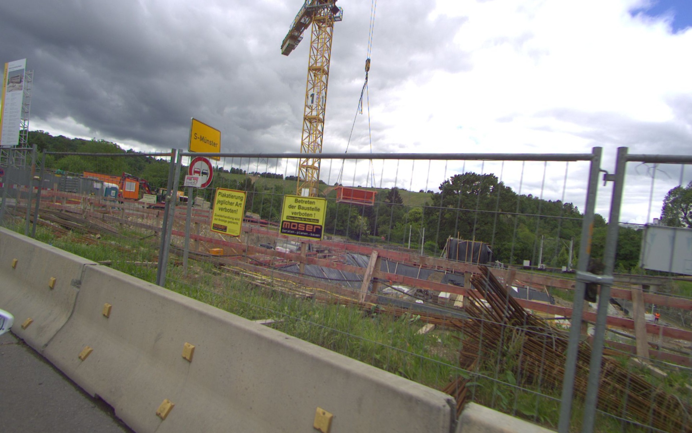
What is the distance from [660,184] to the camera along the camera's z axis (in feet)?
5.38

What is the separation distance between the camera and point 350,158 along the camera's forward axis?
2493mm

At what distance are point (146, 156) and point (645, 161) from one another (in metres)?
4.13

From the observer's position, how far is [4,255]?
4507 mm

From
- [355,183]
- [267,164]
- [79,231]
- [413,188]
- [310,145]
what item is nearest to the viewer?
[413,188]

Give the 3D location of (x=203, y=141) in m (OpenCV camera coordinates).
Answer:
(-2.72, -1.52, 6.70)

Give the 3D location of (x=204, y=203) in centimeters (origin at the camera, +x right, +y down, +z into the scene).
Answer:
(-2177, -334, 5392)

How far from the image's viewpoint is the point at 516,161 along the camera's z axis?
6.46ft

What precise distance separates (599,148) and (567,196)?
264mm

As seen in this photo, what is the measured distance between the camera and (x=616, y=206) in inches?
67.3

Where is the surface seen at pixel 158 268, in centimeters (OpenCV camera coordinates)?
(-380, 82, 714)

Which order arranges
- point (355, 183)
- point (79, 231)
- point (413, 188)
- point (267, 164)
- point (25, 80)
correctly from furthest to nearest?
point (25, 80) → point (79, 231) → point (267, 164) → point (355, 183) → point (413, 188)

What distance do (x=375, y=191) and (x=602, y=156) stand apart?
2489 cm

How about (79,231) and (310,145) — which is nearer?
(79,231)

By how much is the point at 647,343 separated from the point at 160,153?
7465 mm

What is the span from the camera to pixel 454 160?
84.3 inches

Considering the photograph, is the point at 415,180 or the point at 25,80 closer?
the point at 415,180

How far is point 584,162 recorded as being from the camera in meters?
1.73

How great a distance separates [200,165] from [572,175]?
6279 mm

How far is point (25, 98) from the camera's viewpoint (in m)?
23.8

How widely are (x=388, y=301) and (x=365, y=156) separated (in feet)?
123

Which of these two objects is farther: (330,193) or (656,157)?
(330,193)

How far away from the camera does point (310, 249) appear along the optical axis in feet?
8.63
